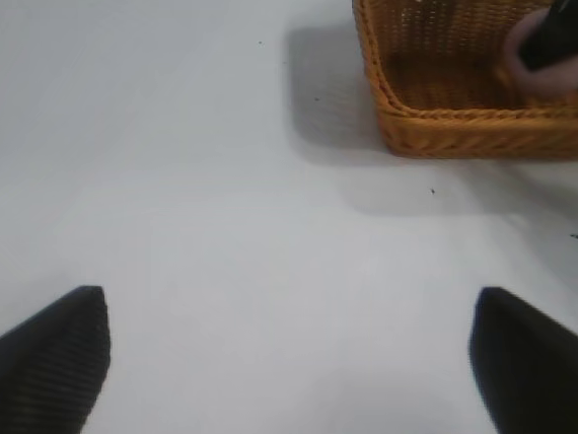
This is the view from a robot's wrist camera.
Need the closer of point (319, 292) and point (473, 151) to the camera. Point (319, 292).
Point to the basket, then give the depth in metres. (450, 128), 0.38 meters
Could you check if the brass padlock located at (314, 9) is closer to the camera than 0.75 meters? Not in frame.
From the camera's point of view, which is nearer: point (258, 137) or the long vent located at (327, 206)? No long vent visible.
the depth at point (132, 111)? In metres, please. Round it. Roughly 0.45 meters.
